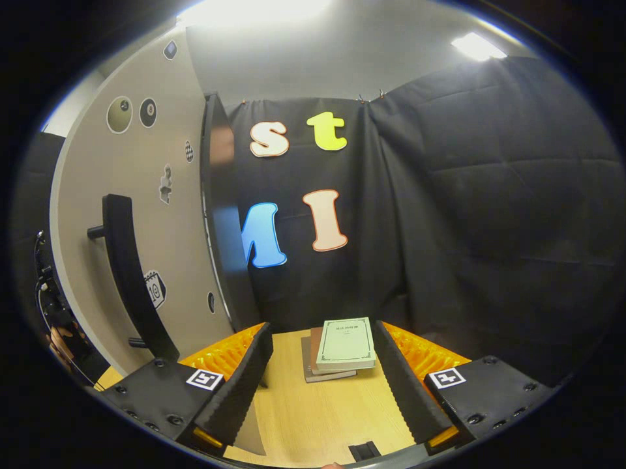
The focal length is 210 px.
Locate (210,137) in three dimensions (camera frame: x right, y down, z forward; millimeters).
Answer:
(-219, -232, 357)

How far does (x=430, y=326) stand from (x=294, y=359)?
0.572m

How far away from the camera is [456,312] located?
0.617 metres

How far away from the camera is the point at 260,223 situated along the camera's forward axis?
826 mm

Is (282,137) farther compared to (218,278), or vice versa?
(282,137)

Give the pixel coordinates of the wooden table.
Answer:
[321, 417]

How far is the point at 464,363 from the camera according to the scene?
0.216 ft

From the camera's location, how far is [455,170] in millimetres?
597

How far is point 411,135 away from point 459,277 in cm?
68.6

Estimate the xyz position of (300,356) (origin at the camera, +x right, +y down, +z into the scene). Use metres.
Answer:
(-0.046, 0.468, 0.591)

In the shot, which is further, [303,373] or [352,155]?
[352,155]

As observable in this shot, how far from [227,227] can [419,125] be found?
0.860m

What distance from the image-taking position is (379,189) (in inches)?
34.79

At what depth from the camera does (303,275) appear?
86.2cm

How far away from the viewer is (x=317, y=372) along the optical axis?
0.475 meters

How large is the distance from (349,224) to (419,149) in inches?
19.00

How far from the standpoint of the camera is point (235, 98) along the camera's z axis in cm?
86.5
